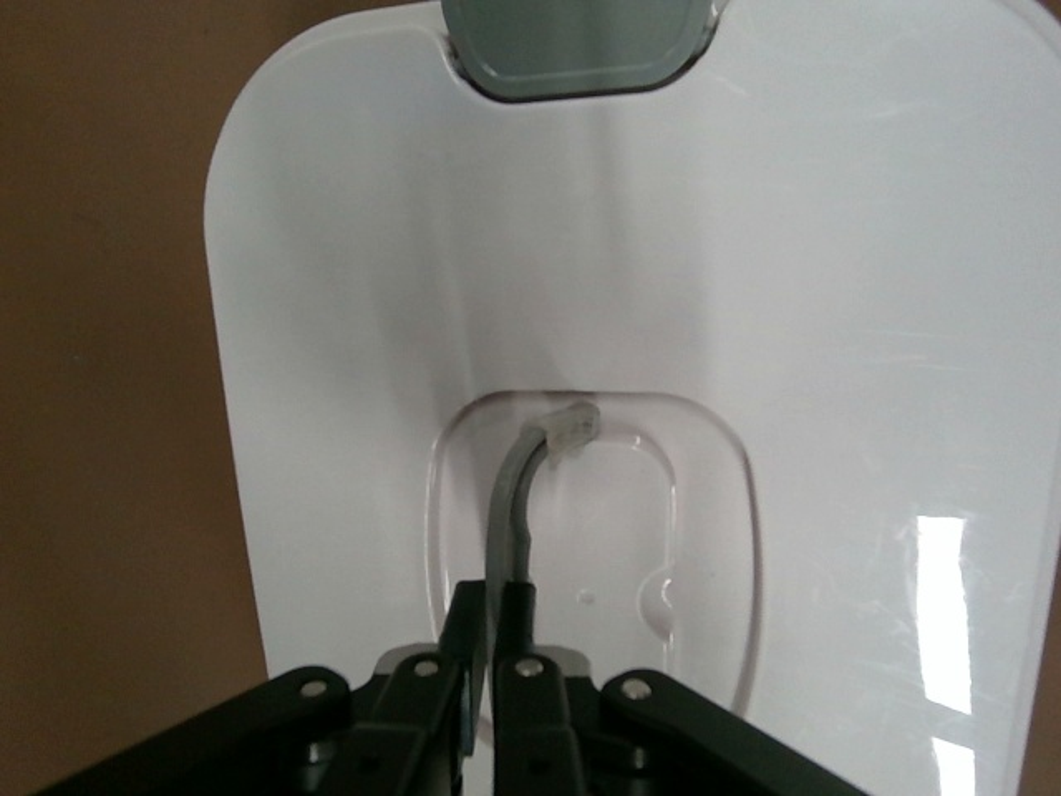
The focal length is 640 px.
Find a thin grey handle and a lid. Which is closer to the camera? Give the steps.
Thin grey handle: at (518, 514), depth ≈ 19.0 cm
Lid: at (579, 42), depth ≈ 21.4 cm
Comparison: 19.0 < 21.4
Closer to the camera: thin grey handle
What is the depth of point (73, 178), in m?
0.324
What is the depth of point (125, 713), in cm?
40.8
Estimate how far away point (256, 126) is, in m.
0.248
